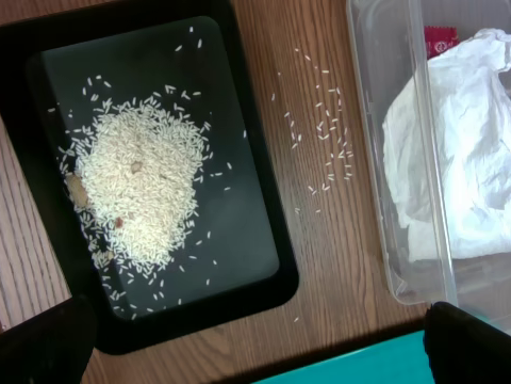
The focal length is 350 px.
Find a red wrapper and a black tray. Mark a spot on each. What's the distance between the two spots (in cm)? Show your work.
Red wrapper: at (442, 38), depth ≈ 28.8 cm
Black tray: at (113, 41), depth ≈ 28.8 cm
Offset across the image ≈ 27.6 cm
Depth offset = 28.8 - 28.8 = 0.0 cm
Straight-line distance = sqrt(offset across the image^2 + depth offset^2) = sqrt(27.6^2 + 0.0^2) = 27.6 cm
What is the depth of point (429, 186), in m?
0.259
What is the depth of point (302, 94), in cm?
32.2
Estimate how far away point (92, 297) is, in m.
0.315
